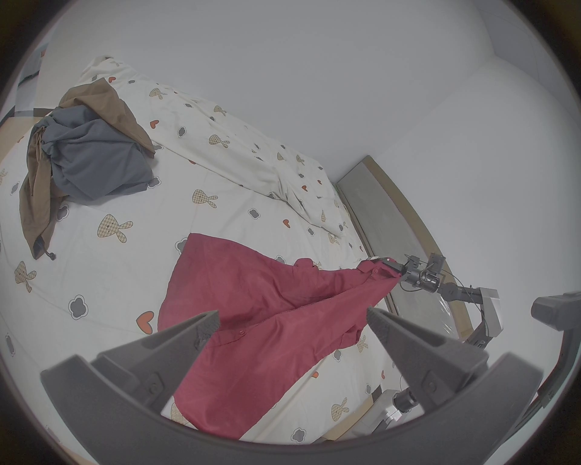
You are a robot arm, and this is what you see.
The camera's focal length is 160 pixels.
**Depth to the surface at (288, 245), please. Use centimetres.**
about 56.8 centimetres

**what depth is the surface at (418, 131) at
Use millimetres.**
about 971 millimetres

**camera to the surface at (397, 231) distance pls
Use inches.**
about 35.8 inches

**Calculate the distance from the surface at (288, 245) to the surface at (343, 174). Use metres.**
about 1.115 metres

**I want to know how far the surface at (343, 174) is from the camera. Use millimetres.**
about 1374 millimetres

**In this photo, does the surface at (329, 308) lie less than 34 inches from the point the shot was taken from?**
yes

